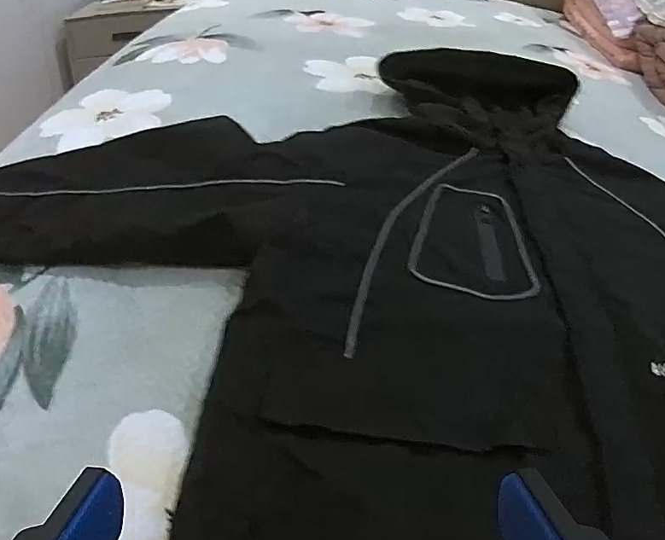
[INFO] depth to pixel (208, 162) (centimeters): 49
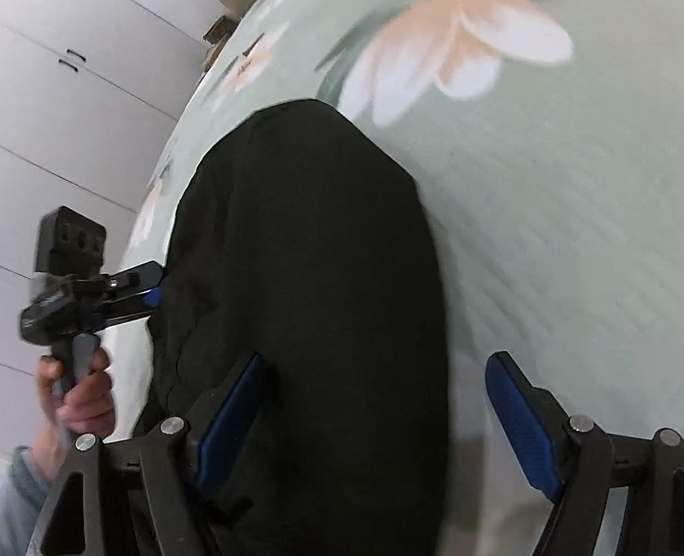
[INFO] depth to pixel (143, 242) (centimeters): 47
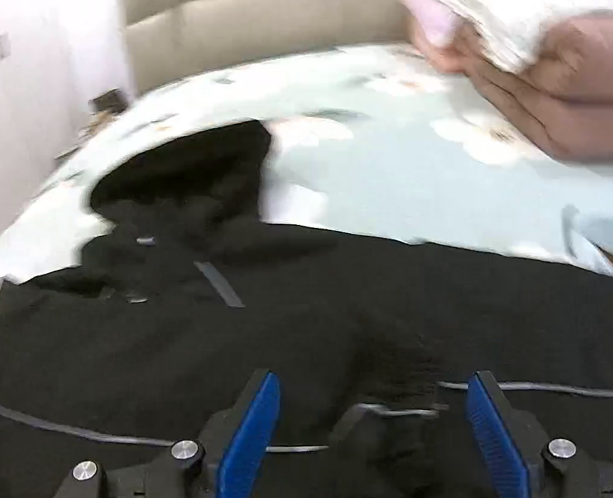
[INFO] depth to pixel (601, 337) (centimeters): 18
